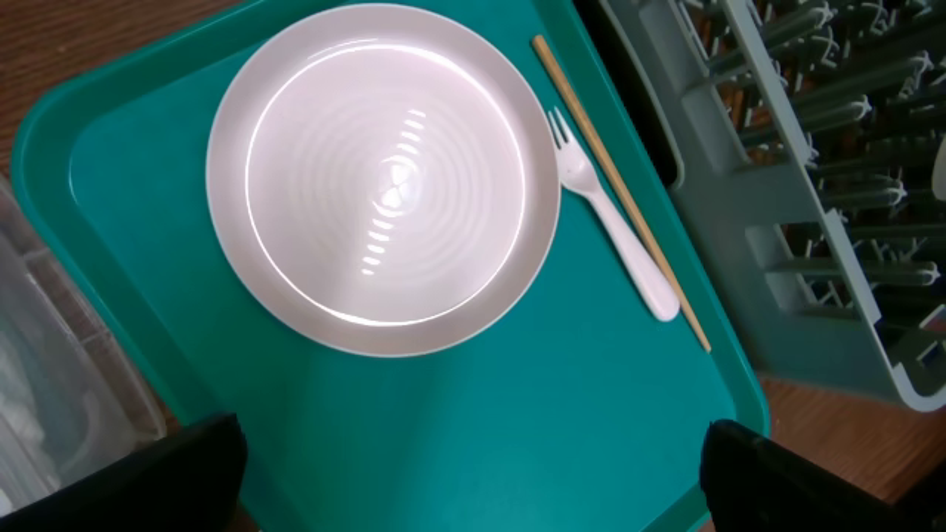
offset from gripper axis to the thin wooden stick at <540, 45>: right by 0.040 m, up by 0.066 m
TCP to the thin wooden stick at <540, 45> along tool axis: 0.248 m
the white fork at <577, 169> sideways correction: right by 0.064 m
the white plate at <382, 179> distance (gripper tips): 0.198 m
